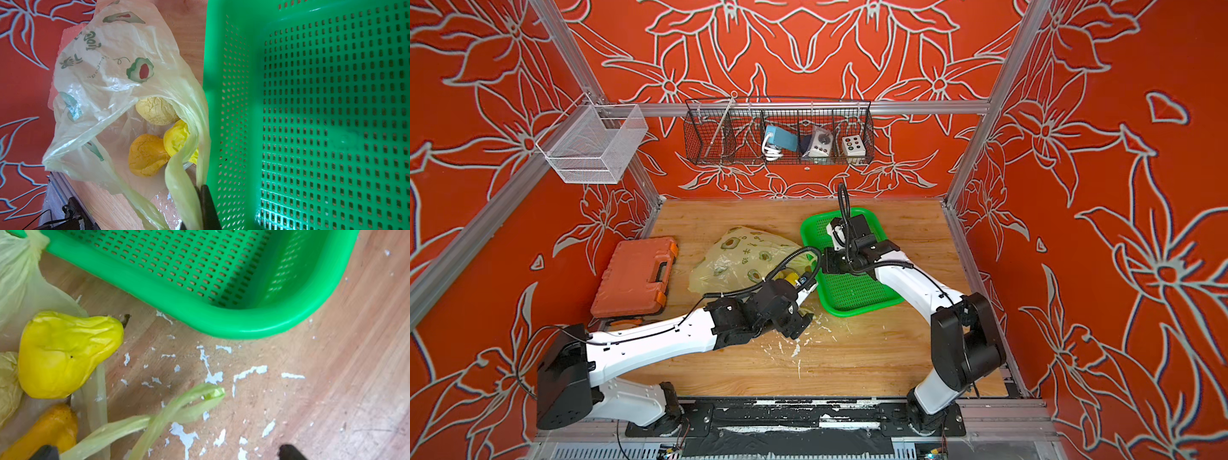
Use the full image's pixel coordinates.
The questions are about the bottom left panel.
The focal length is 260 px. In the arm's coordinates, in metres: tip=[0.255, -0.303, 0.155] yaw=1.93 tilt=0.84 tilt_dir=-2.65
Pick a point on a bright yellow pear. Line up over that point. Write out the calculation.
Bright yellow pear: at (68, 354)
Going straight down, the gripper lands at: (191, 434)
Gap right in the picture ≈ -0.091 m
Gap up in the picture ≈ 0.056 m
Picture right, in the arm's axes = (cos(yaw), sin(yaw)) = (cos(1.93), sin(1.93)) = (-0.352, 0.936)
Picture up, in the arm's axes = (-sin(yaw), cos(yaw)) = (-0.936, -0.352)
Move = gap right · picture right + gap up · picture up = -0.091 · (-0.352, 0.936) + 0.056 · (-0.936, -0.352) = (-0.020, -0.105) m
Target = tip + move = (0.255, -0.303) + (-0.020, -0.105) = (0.235, -0.408) m
Distance to move = √((-0.020)² + (-0.105)²) = 0.107 m
Already lined up (within 0.02 m)? 0.107 ≥ 0.02, so no
